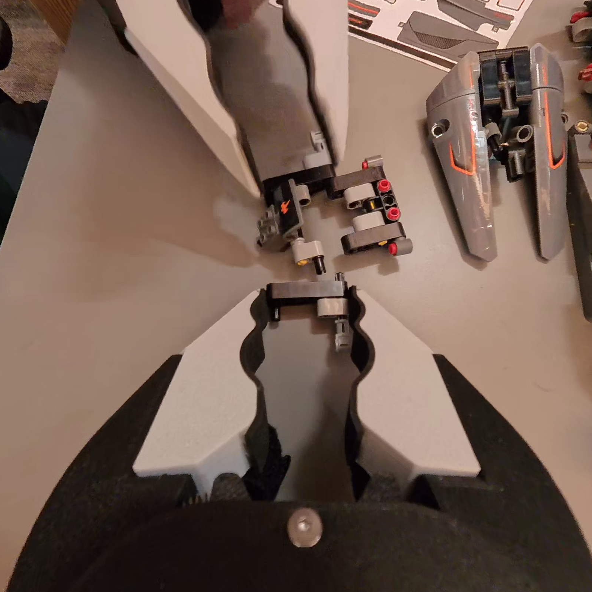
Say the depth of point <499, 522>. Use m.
0.049 meters, roughly.
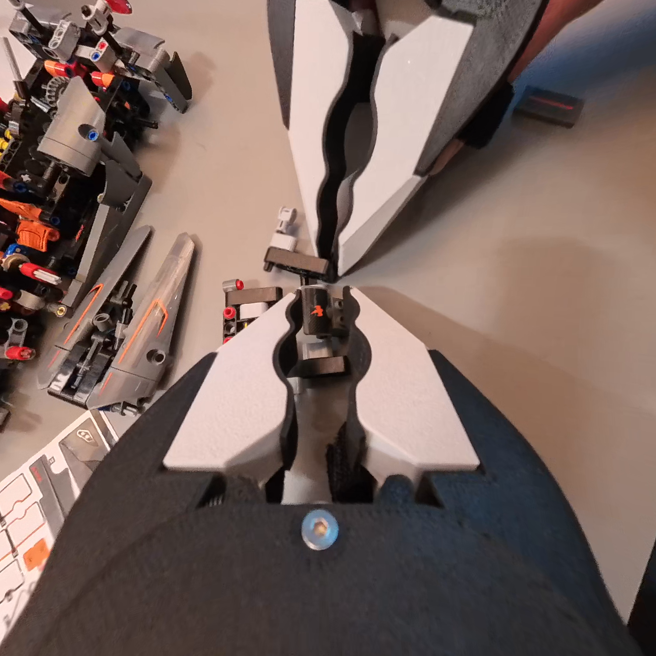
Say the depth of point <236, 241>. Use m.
0.179 meters, roughly.
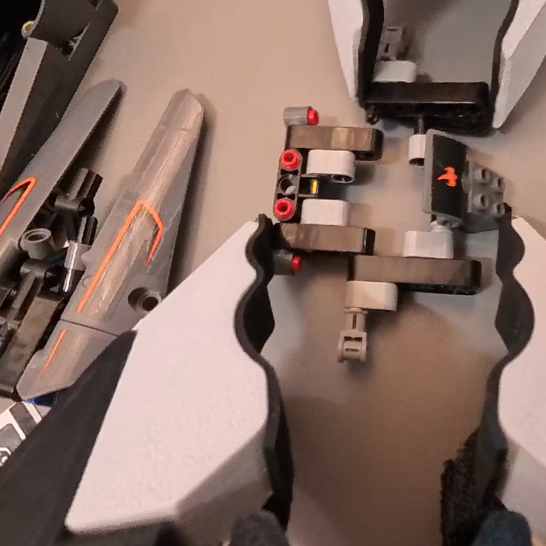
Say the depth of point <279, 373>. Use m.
0.152 meters, roughly.
